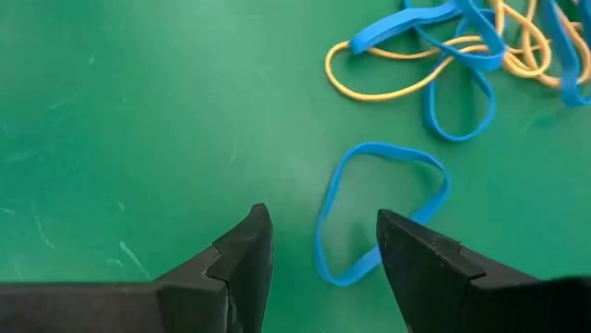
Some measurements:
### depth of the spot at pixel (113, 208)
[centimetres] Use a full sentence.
In camera coordinates, the spot at pixel (113, 208) has a depth of 13.1 cm.

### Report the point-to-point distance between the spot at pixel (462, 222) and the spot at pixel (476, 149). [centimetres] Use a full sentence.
Taking depth into account, the spot at pixel (462, 222) and the spot at pixel (476, 149) are 3.6 cm apart.

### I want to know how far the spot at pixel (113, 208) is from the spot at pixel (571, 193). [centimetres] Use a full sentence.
The estimated distance from the spot at pixel (571, 193) to the spot at pixel (113, 208) is 20.9 cm.

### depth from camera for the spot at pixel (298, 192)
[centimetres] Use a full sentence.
The spot at pixel (298, 192) has a depth from the camera of 13.5 cm.

